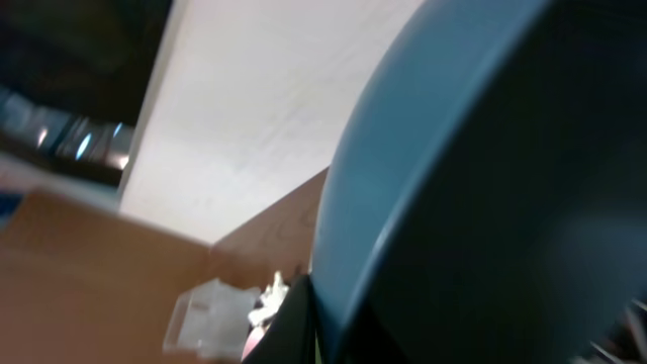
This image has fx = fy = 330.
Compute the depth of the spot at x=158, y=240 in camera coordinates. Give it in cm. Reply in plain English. The spot at x=158, y=240 has a depth from the camera of 120.5 centimetres.
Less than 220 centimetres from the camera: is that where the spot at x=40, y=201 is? yep
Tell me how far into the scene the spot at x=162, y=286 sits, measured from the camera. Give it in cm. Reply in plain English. From where the picture was taken, the spot at x=162, y=286 is about 115.9 centimetres away.
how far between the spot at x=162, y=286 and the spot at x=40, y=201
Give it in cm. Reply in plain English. The segment joining the spot at x=162, y=286 and the spot at x=40, y=201 has a length of 47.2 centimetres.
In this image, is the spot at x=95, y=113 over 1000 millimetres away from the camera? nope
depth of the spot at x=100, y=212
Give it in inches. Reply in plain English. From where the picture was taken, the spot at x=100, y=212 is about 44.5 inches away.
